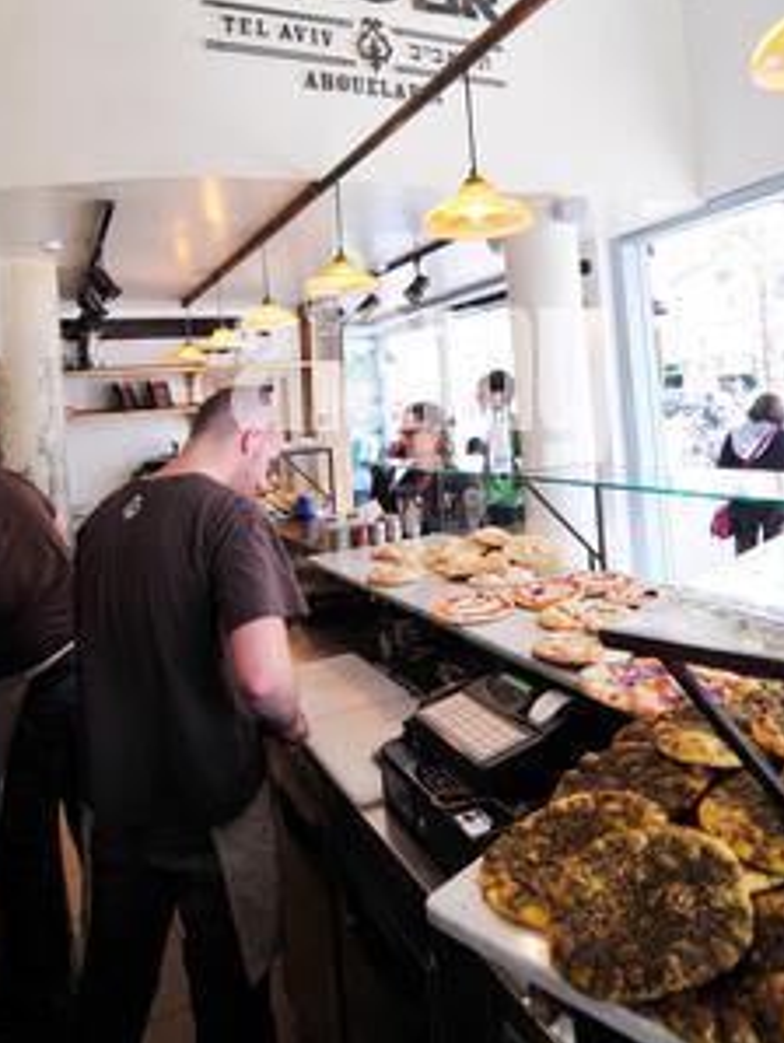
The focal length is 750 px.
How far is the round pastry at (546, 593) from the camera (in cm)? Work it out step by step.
Edges: (515, 603), (570, 584)
Actual size ≈ 14.7 cm
Size in pixels = √((570 - 515)² + (603 - 584)²) = 58 px
Depth = focal length × actual size / size in pixels = 750 × 14.7 / 58 = 190.1 cm
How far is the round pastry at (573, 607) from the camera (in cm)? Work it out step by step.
Edges: (544, 604), (620, 606)
Actual size ≈ 17.2 cm
Size in pixels = √((620 - 544)² + (606 - 604)²) = 76 px
Depth = focal length × actual size / size in pixels = 750 × 17.2 / 76 = 169.7 cm
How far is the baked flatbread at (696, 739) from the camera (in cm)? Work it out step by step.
Edges: (669, 713), (728, 771)
Actual size ≈ 12.5 cm
Size in pixels = √((728 - 669)² + (771 - 713)²) = 83 px
Depth = focal length × actual size / size in pixels = 750 × 12.5 / 83 = 113.0 cm
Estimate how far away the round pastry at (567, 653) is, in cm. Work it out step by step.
Edges: (537, 639), (598, 659)
Actual size ≈ 12.7 cm
Size in pixels = √((598 - 537)² + (659 - 639)²) = 64 px
Depth = focal length × actual size / size in pixels = 750 × 12.7 / 64 = 148.8 cm
